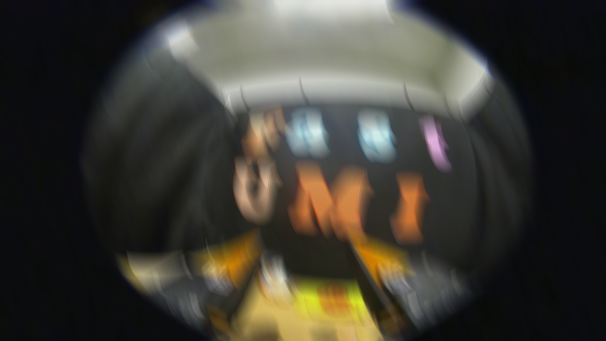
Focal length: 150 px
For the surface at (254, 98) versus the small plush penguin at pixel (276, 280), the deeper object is the surface at (254, 98).
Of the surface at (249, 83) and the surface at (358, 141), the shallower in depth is the surface at (358, 141).
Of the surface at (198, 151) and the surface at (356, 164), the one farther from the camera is the surface at (198, 151).
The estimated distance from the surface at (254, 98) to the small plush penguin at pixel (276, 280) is 169.5 centimetres.
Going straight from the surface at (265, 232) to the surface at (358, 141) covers 80.3 centimetres.
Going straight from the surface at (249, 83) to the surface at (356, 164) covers 171.1 centimetres.
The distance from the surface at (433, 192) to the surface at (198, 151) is 161.4 centimetres.
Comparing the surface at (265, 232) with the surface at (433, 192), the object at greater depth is the surface at (265, 232).
